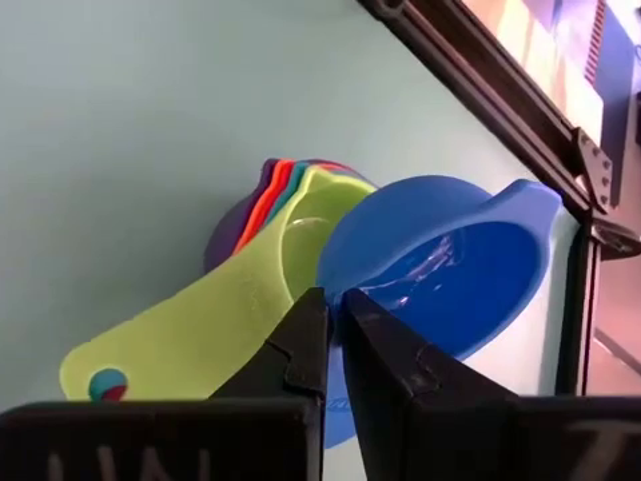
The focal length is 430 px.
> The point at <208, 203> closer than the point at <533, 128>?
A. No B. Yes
B
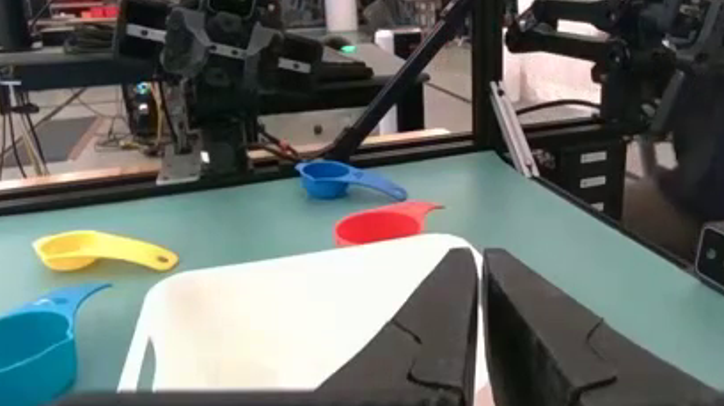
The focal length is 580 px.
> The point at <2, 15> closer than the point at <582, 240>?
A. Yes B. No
B
